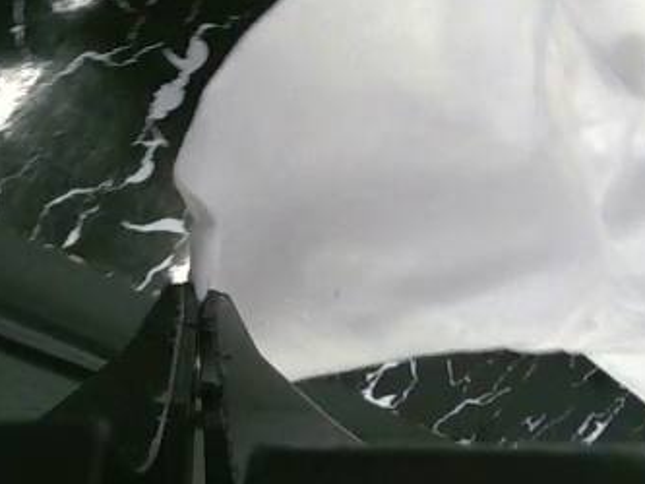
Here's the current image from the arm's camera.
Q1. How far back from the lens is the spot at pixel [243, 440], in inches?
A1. Around 3.1 inches.

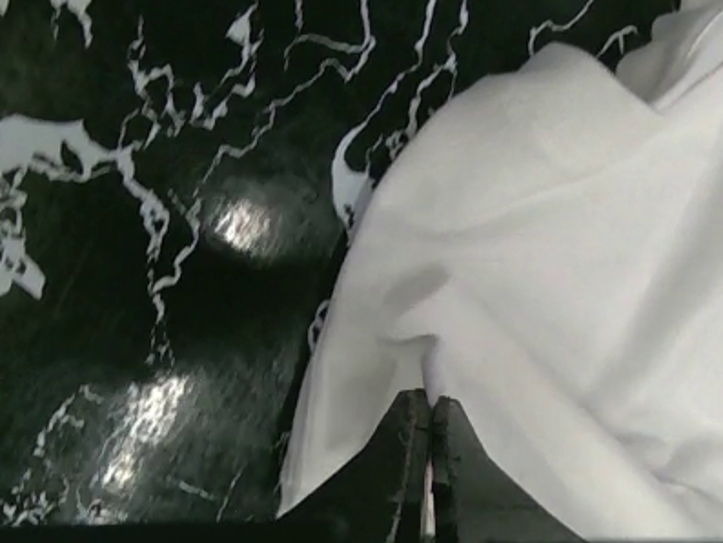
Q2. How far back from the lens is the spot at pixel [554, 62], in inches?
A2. Around 7.9 inches.

